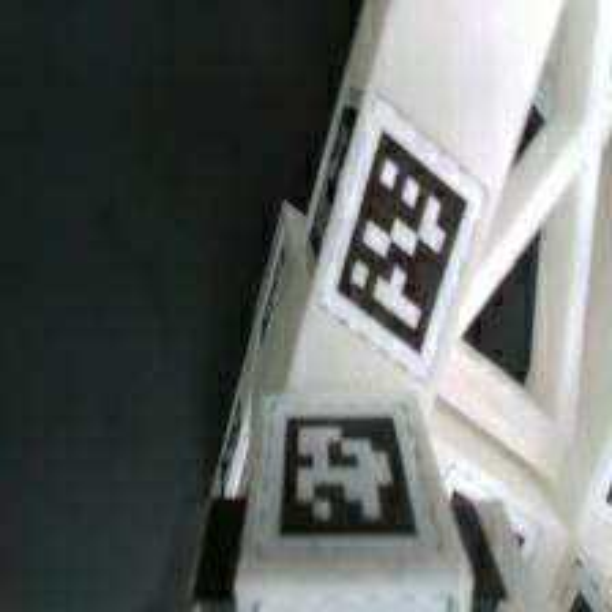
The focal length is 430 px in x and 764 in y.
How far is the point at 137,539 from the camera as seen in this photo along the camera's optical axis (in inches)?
7.93

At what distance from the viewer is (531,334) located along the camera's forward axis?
0.672ft

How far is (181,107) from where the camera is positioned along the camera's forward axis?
0.174 metres

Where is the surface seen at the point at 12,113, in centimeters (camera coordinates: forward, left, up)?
(16.9, 11.7, 4.1)

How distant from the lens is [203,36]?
0.171m

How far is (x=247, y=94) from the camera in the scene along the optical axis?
0.577 ft

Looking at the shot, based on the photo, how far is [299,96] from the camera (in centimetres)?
17.8

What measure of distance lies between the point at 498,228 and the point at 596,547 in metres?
0.050

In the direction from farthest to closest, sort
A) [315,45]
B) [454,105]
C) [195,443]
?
[195,443] > [315,45] > [454,105]

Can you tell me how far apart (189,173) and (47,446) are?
94 mm

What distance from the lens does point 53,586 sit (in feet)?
0.660

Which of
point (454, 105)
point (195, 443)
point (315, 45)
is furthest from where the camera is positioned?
point (195, 443)

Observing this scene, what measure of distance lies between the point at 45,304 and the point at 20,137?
0.039 metres

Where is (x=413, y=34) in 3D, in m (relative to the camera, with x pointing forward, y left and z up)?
(0.082, -0.020, 0.028)

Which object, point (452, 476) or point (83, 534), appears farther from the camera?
point (83, 534)

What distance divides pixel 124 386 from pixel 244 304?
0.056m

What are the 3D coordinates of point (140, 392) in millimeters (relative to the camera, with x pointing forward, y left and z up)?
(191, 75, -23)

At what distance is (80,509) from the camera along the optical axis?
0.197 m

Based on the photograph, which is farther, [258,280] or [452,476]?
[258,280]

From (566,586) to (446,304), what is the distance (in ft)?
0.184

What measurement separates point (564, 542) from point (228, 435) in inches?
5.20

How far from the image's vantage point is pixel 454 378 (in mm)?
107
